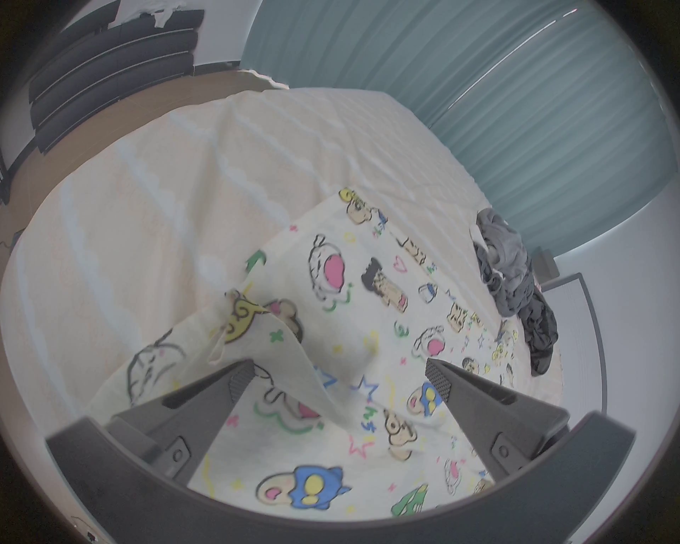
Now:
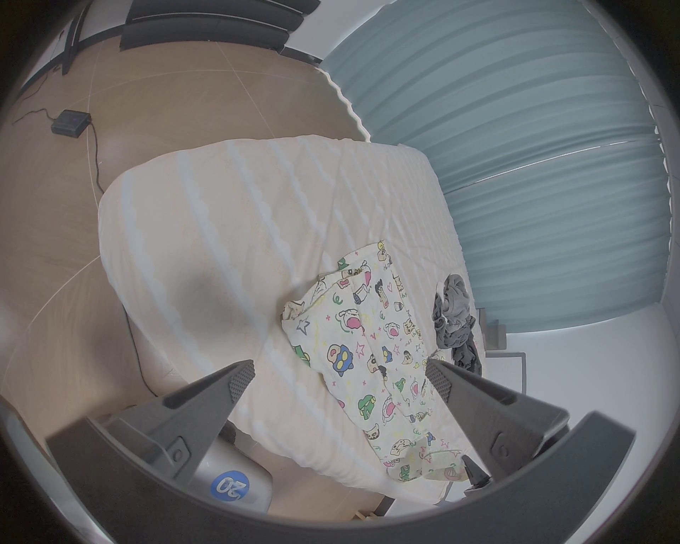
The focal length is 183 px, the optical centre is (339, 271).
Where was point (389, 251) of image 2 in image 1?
[375, 203]
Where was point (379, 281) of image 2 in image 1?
[371, 262]
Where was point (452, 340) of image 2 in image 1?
[517, 299]
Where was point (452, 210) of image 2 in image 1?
[445, 140]
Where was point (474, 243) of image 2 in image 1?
[485, 168]
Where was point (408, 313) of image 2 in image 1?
[450, 295]
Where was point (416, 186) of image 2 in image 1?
[387, 119]
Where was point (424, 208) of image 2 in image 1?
[410, 140]
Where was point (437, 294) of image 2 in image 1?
[475, 244]
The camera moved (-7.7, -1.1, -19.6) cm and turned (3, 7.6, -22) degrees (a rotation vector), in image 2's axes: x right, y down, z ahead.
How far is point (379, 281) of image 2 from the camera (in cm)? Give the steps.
In image 1: (371, 262)
Lens distortion: small
Without the rotation = (371, 262) rotated by (-3, -7.6, 22) degrees = (346, 279)
Disparity in x = 346 - 379 = -33 px
Pixels from centre = 346 - 339 = 7 px
Depth = (focal length · move right - pixels from centre · move ahead) / disparity = (183 · (-7.7) - 7 · (-19.6)) / (-33) = (-1409.1 - (-137.2)) / (-33) = -1271.9 / (-33) = 38.5 cm
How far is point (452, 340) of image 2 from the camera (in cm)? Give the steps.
In image 1: (517, 299)
Lens distortion: too large to triangulate
Depth by eye ≈ 57.1 cm
